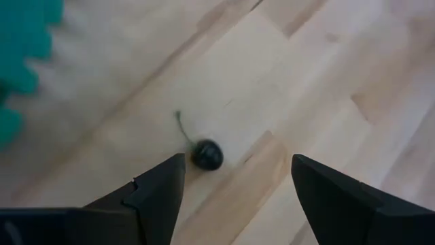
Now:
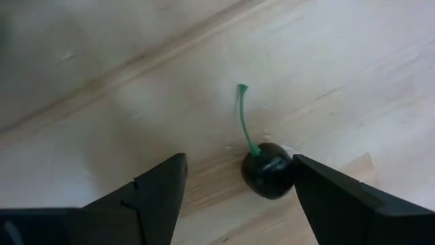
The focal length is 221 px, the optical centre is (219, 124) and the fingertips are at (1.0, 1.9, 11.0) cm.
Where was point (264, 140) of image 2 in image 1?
[200, 139]
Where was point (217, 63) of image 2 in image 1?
[159, 101]
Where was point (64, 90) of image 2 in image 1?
[68, 144]
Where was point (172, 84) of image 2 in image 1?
[135, 120]
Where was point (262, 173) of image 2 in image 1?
[200, 156]
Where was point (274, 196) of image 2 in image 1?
[214, 168]
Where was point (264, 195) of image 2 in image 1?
[206, 169]
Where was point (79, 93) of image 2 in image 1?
[78, 143]
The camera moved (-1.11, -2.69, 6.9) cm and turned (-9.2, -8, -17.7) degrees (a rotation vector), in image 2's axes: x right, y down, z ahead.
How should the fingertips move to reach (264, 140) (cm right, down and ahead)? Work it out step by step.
Match in image 1: (200, 139)
Lens distortion: small
Corrected for the turn = (200, 139) rotated by (9.2, 8, 17.7) degrees = (232, 102)
Shift in y = 102 - 140 = -38 px
Pixels from centre = 102 - 124 = -22 px
Depth = (focal length · move down - pixels from centre · move ahead) / shift = (221 · (-2.69) - (-22) · 6.9) / (-38) = (-594.49 - (-151.8)) / (-38) = -442.69 / (-38) = 11.6 cm
Right of the camera = (x - centre x) · depth / focal length = (264 - 219) · 11.6 / 221 = 2.4 cm
Down from the camera = (y - centre y) · depth / focal length = (140 - 124) · 11.6 / 221 = 0.8 cm
Offset = (right, down, depth) - fingertips = (2.4, 0.8, 11.6) - (1.0, 1.9, 11.0) = (1.4, -1.1, 0.6) cm
Between the fingers? maybe
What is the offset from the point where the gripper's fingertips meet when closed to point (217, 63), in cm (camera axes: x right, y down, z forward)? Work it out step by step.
Match in image 1: (159, 101)
Lens distortion: small
Corrected for the turn = (159, 101) rotated by (9.2, 8, 17.7) degrees = (204, 53)
Shift in x = 204 - 217 = -13 px
Pixels from centre = 204 - 219 = -15 px
Depth = (focal length · move right - pixels from centre · move ahead) / shift = (221 · (-1.11) - (-15) · 6.9) / (-13) = (-245.31 - (-103.5)) / (-13) = -141.81 / (-13) = 10.9 cm
Right of the camera = (x - centre x) · depth / focal length = (217 - 219) · 10.9 / 221 = -0.1 cm
Down from the camera = (y - centre y) · depth / focal length = (63 - 124) · 10.9 / 221 = -3.0 cm
Offset = (right, down, depth) - fingertips = (-0.1, -3.0, 10.9) - (1.0, 1.9, 11.0) = (-1.1, -4.9, -0.1) cm
Between the fingers? no
